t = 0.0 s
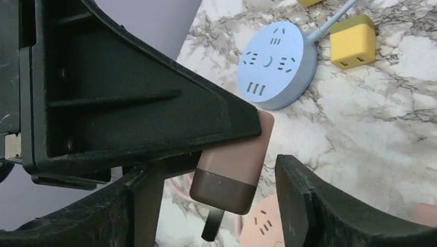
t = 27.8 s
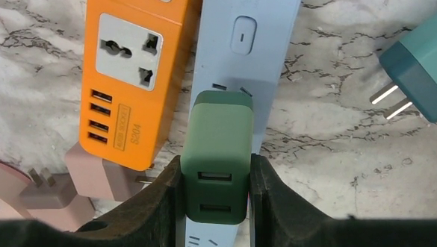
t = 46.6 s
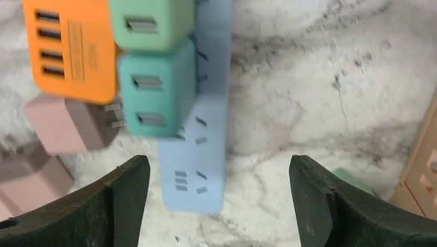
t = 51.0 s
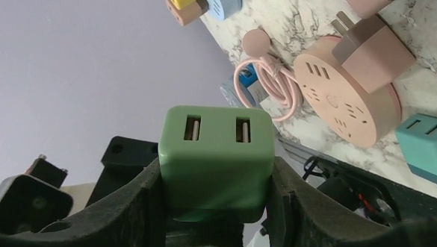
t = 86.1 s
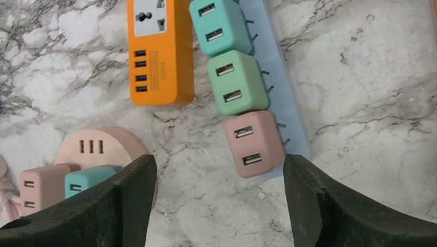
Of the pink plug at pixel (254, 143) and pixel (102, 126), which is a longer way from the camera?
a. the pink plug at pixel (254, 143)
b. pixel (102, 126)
b.
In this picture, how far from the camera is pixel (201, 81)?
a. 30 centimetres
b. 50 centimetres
a.
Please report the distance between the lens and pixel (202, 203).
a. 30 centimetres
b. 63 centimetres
a.
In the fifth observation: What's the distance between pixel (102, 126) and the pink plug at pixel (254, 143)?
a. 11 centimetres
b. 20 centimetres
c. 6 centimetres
b.
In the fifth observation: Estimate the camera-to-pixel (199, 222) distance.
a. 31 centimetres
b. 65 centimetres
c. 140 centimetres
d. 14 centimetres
a.
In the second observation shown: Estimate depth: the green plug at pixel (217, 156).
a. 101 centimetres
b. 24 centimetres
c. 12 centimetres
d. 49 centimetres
c.
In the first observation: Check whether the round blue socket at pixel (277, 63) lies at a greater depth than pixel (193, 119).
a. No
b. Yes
b.
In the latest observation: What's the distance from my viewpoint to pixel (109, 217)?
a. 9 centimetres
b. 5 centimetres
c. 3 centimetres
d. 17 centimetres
a.
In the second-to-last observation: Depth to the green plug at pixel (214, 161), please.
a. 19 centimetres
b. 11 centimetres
b.
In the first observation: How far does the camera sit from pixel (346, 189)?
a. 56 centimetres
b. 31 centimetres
b.
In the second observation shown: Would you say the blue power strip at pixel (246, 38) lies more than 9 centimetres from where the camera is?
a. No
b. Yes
b.
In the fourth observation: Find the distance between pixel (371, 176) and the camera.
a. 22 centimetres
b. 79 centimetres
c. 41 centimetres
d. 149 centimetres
c.
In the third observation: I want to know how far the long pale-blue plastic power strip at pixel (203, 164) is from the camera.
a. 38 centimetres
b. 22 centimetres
b.
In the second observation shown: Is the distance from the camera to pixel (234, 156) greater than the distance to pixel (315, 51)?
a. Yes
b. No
b.
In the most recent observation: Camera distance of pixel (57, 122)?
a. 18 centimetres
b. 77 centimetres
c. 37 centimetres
c.
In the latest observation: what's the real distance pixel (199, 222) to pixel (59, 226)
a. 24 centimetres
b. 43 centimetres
a.
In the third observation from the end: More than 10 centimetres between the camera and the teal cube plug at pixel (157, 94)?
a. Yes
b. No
a.
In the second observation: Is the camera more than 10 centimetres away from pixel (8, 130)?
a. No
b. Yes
b.
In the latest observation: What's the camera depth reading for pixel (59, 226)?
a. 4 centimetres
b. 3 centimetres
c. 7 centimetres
c.
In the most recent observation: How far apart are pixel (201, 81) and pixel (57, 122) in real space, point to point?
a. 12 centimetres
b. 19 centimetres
b.
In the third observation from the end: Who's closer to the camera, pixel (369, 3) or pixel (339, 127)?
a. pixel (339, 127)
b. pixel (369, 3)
b.
